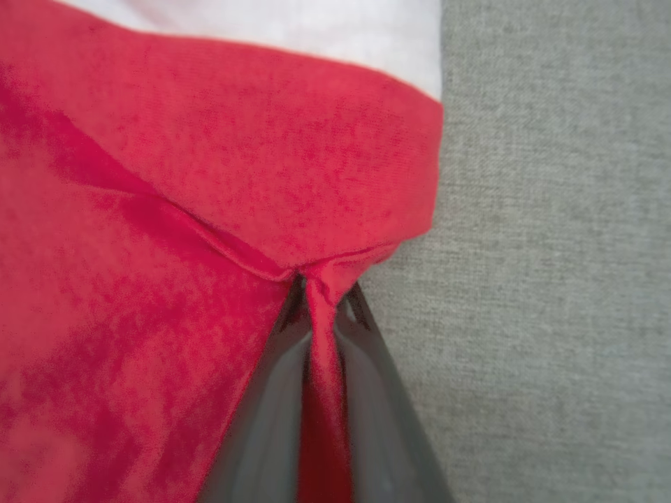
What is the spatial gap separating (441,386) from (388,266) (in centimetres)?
3.6

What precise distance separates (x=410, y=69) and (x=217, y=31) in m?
0.061

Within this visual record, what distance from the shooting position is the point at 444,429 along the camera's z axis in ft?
0.315

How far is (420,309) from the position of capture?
0.323ft

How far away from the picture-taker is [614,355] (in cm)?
9.8

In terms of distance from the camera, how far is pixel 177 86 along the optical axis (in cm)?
9.8

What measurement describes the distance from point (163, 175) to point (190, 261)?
0.086 feet

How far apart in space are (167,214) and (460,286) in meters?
0.087

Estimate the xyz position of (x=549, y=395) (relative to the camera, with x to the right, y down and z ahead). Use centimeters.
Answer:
(5.8, 3.9, 9.7)

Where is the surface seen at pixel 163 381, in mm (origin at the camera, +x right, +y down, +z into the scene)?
(-47, 36, 91)

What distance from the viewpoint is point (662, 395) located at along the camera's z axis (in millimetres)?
98

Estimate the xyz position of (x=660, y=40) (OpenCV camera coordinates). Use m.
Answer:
(0.102, -0.066, 0.109)

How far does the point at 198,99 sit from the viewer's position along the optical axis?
9.8 centimetres

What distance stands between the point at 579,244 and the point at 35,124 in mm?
164

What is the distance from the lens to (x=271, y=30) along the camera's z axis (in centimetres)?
10.5

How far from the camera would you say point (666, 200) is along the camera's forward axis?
103mm

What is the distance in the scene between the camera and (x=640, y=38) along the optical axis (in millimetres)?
109

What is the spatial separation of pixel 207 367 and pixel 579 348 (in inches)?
4.00
